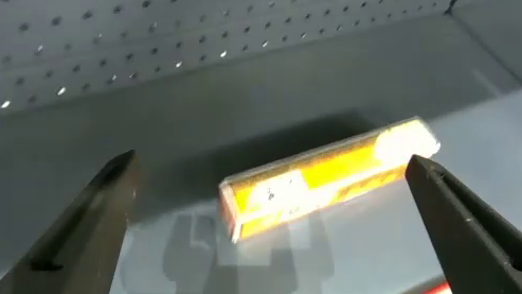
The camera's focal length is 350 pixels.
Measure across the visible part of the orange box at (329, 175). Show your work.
Actual span ≈ 5.1 cm
Opposite edges: (319, 148), (339, 202)
Span in pixels = √((339 − 319)² + (202 − 148)²) = 58 px
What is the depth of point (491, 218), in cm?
9.2
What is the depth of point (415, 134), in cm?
29.8
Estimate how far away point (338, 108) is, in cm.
36.9
